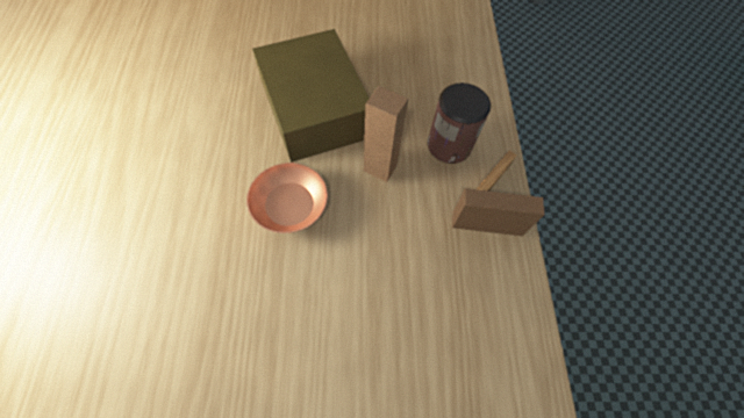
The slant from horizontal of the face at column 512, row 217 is 90 deg.
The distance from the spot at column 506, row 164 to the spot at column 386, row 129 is 21 cm.
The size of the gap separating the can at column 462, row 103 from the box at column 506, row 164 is 5 cm.
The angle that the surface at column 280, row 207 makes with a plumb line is 90 deg.
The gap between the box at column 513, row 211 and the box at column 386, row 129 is 11 cm.
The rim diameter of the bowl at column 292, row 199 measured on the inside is 11 cm.
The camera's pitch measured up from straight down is 26 deg.
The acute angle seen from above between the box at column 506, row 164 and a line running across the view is 50 deg.
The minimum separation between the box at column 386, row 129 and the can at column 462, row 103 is 6 cm.
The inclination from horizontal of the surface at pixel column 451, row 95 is 1 deg.
